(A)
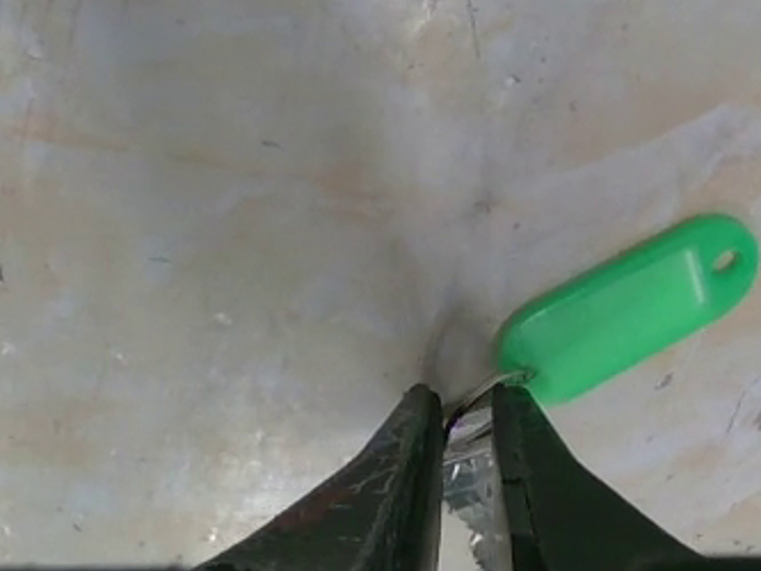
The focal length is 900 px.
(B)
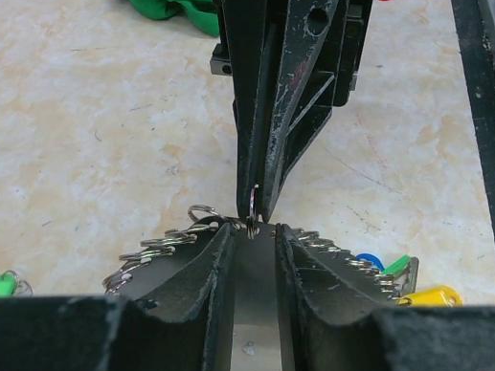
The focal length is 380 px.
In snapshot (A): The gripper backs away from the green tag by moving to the left.
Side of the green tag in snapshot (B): left.
